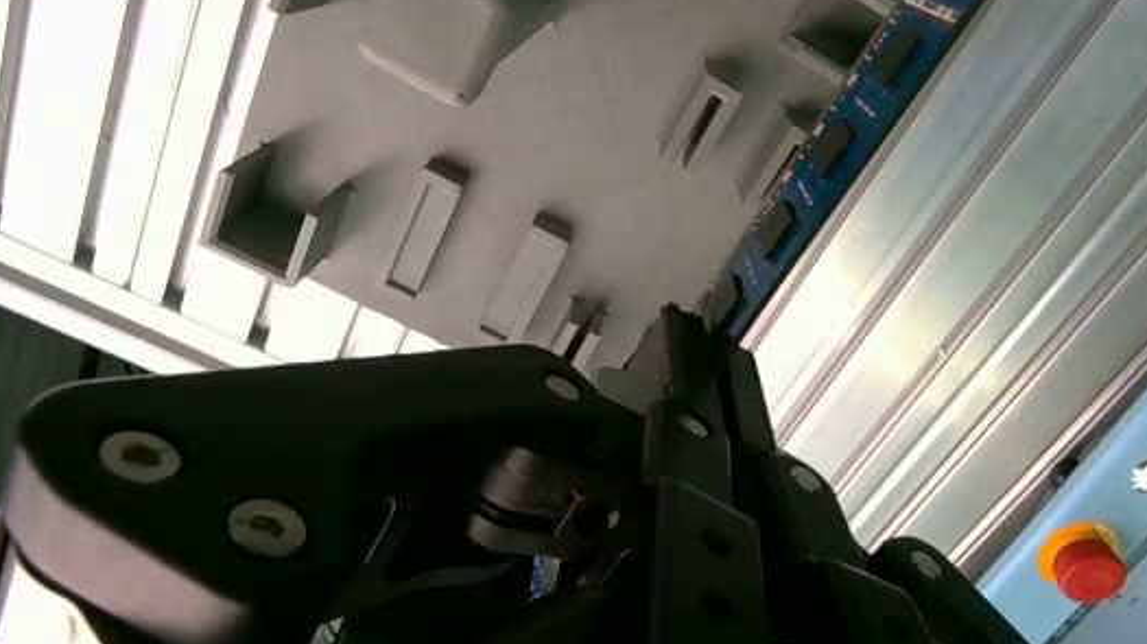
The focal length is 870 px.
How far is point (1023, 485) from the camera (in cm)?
42.4
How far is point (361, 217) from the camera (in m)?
0.358
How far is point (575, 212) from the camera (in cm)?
35.5
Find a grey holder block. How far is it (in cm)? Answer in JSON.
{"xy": [280, 239], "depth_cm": 34.8}
